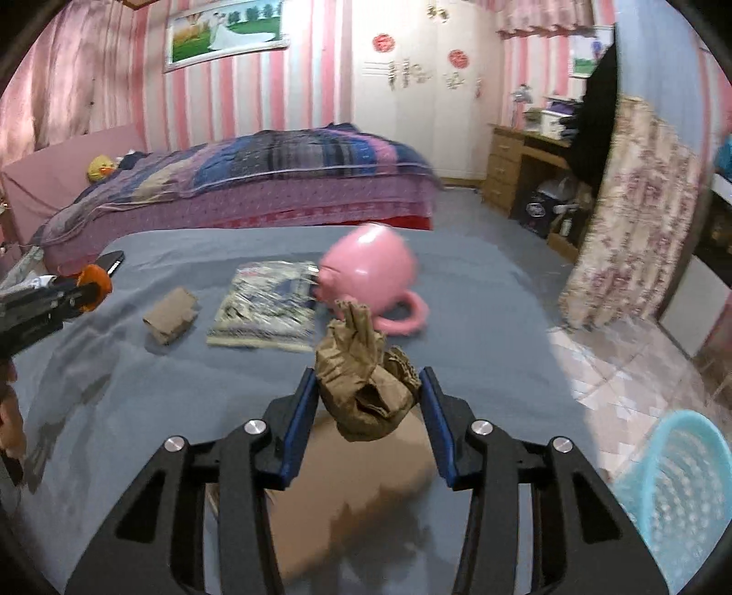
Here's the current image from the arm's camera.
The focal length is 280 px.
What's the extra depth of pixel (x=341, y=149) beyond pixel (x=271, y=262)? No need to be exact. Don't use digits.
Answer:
Twenty-nine inches
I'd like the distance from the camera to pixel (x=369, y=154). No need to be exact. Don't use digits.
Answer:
Forty-one inches
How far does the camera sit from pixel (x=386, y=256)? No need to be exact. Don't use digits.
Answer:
Nine inches
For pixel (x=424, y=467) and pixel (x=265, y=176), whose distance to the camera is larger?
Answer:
Pixel (x=265, y=176)
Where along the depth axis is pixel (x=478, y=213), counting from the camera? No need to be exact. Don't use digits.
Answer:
Eighty inches
